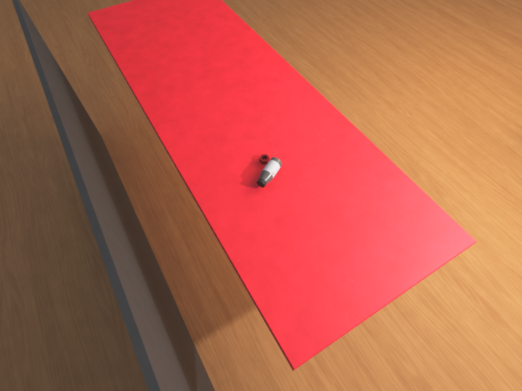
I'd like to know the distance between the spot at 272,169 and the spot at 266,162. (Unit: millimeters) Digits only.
65
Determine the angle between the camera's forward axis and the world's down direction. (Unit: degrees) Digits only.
33
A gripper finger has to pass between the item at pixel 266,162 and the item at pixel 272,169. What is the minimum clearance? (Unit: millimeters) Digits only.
8
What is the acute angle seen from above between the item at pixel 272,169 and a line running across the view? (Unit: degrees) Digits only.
60
